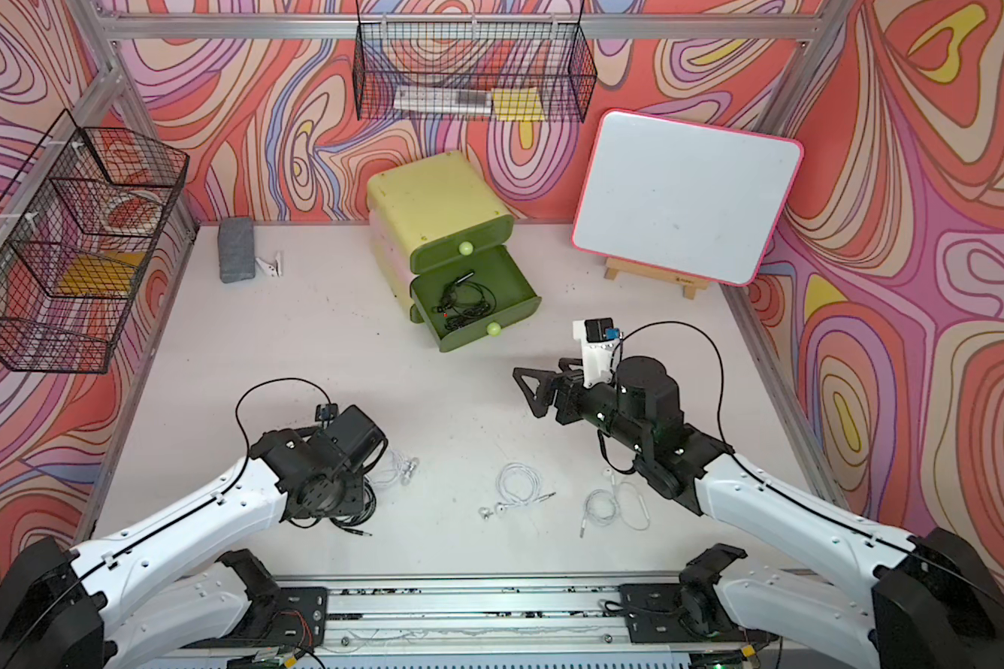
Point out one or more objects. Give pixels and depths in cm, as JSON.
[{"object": "black earphones with silver buds", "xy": [458, 314], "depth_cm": 96.0}, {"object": "green yellow drawer cabinet", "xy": [438, 231], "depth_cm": 90.7}, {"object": "grey whiteboard eraser", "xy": [237, 238], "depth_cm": 116.2}, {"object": "small white clip", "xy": [273, 269], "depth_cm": 111.3}, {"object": "aluminium base rail", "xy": [383, 641], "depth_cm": 73.4}, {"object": "wooden whiteboard easel", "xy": [690, 286], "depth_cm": 107.4}]
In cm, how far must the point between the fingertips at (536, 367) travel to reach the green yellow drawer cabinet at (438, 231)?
26.8
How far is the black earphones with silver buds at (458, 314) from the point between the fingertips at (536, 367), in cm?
18.2
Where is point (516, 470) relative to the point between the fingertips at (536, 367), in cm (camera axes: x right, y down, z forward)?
-2.5, 16.9, 3.9
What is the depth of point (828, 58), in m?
0.92
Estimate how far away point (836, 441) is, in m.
0.91
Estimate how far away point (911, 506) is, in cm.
77.2
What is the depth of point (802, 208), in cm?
97.3
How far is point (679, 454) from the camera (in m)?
0.63
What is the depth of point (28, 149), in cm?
73.9
